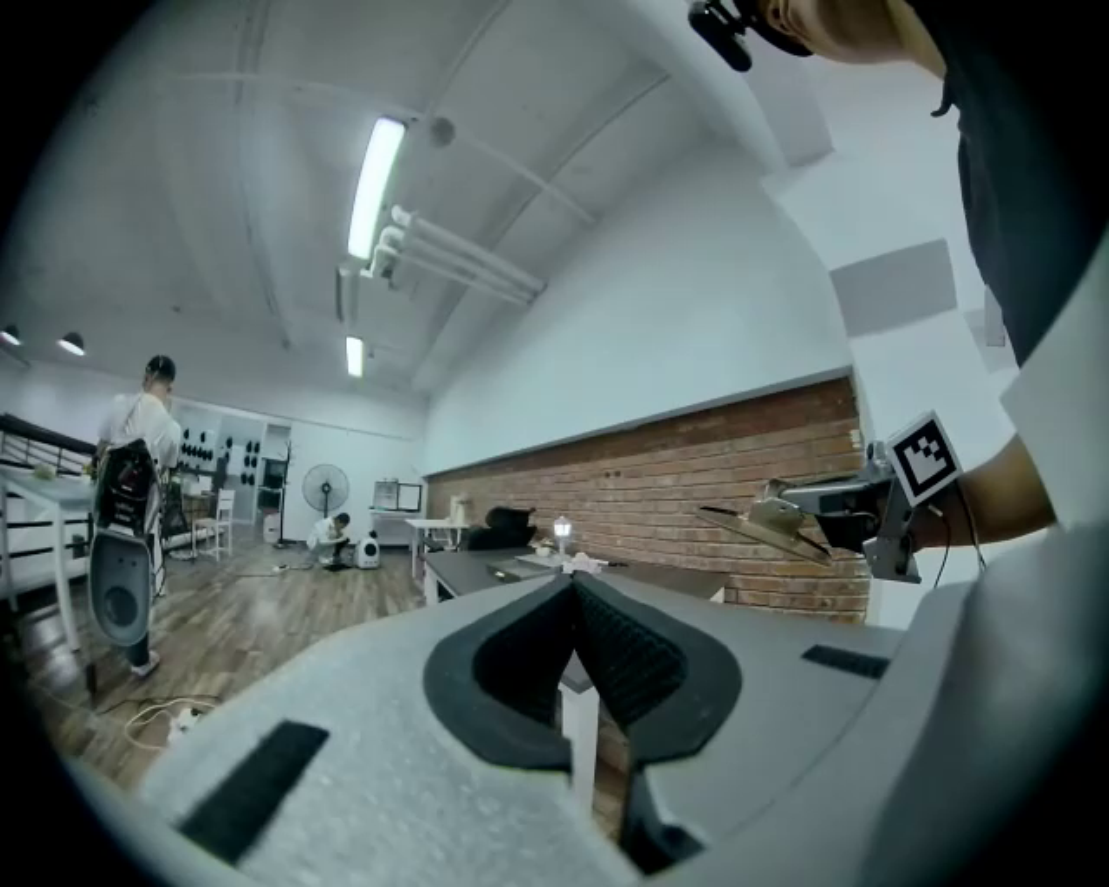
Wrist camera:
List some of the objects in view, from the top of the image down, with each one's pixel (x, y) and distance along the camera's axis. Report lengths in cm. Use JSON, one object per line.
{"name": "fluorescent ceiling light", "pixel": [354, 345], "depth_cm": 271.0}
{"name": "standing electric fan", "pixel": [326, 489], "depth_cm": 346.0}
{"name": "white table", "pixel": [420, 527], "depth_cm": 241.9}
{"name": "white table", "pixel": [392, 527], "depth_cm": 410.1}
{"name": "crumpled white tissue", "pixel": [579, 562], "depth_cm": 91.4}

